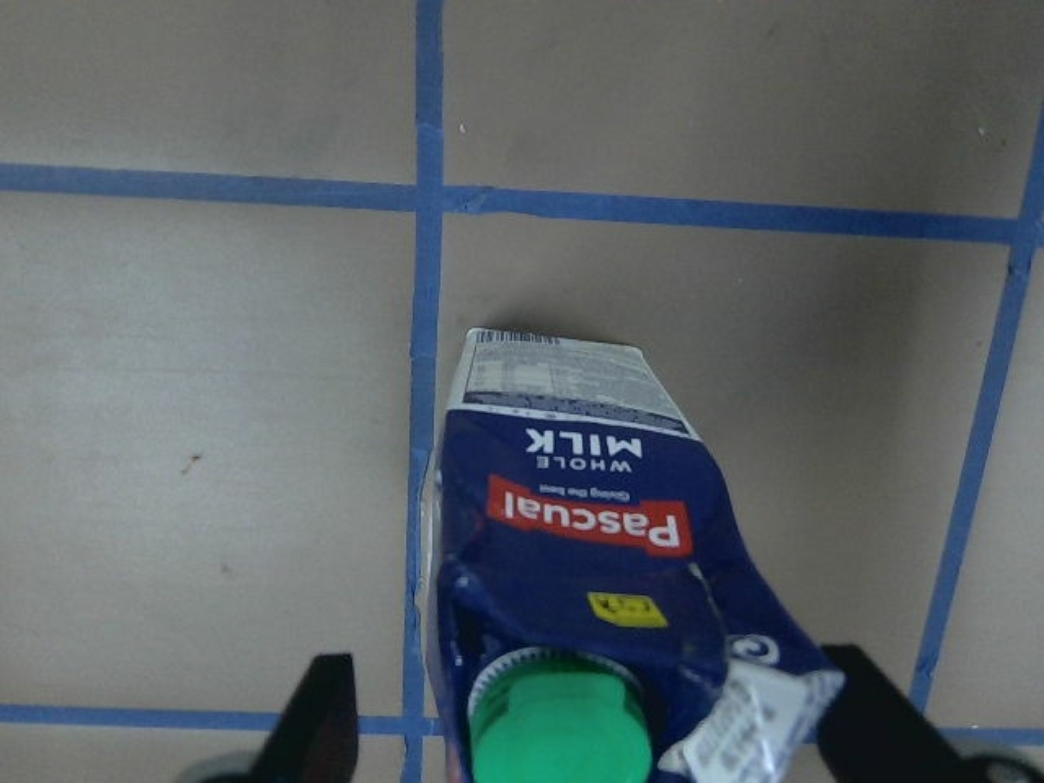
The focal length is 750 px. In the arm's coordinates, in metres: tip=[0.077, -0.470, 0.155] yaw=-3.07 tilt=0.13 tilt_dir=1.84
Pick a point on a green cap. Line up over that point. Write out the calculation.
Green cap: pixel (557, 716)
Where the gripper would land: (582, 669)
Offset right in the picture ≈ -0.008 m
Offset up in the picture ≈ 0.013 m (measured parallel to the ground, though from here the point appears below the landing spot)
Picture right, in the arm's axes = (cos(yaw), sin(yaw)) = (cos(-3.07), sin(-3.07)) = (-0.997, -0.072)
Picture up, in the arm's axes = (-sin(yaw), cos(yaw)) = (0.072, -0.997)
Move = offset right × picture right + offset up × picture up = -0.008 × (-0.997, -0.072) + 0.013 × (0.072, -0.997) = (0.009, -0.012) m
Target = tip + move = (0.077, -0.470) + (0.009, -0.012) = (0.086, -0.482) m
Distance to move = √(0.009² + (-0.012)²) = 0.015 m
Already lined up (within 0.02 m)? 0.015 < 0.02, so yes
